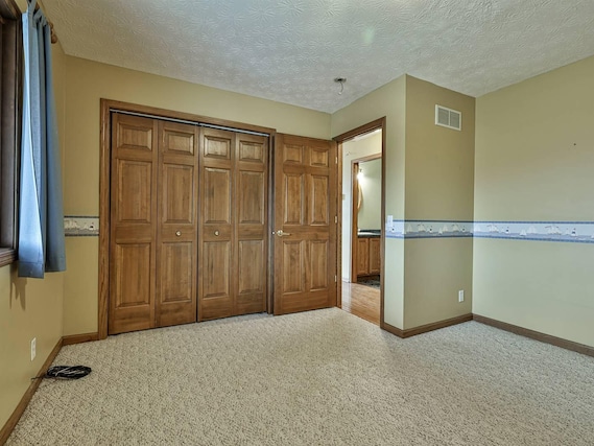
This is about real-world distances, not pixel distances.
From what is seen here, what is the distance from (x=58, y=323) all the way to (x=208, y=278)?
125 cm

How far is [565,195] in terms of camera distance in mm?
2660

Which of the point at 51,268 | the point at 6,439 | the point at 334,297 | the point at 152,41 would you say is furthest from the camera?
the point at 334,297

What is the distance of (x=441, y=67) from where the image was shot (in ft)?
8.99

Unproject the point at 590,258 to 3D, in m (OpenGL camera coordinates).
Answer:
(2.47, -0.30, -2.49)

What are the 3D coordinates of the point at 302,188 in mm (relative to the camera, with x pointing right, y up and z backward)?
(69, 413, -3696)

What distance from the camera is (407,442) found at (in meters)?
1.50

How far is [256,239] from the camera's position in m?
3.56

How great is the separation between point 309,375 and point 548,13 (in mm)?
2952

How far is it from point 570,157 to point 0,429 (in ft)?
14.0

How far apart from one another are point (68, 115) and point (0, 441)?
7.78ft

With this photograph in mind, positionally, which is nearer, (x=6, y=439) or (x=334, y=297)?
(x=6, y=439)

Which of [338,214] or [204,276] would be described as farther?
[338,214]

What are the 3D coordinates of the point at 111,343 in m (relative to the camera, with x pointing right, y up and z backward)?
(-1.61, -1.04, -2.74)

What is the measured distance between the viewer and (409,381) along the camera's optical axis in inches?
81.3

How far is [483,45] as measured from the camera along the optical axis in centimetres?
239

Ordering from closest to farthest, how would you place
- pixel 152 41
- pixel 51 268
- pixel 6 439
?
1. pixel 6 439
2. pixel 51 268
3. pixel 152 41

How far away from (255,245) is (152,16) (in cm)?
225

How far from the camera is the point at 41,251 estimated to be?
1.69 meters

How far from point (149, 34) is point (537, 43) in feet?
9.86

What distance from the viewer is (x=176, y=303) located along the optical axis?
3159 millimetres

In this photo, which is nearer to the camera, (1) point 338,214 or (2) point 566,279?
(2) point 566,279

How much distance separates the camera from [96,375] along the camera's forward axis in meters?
2.17
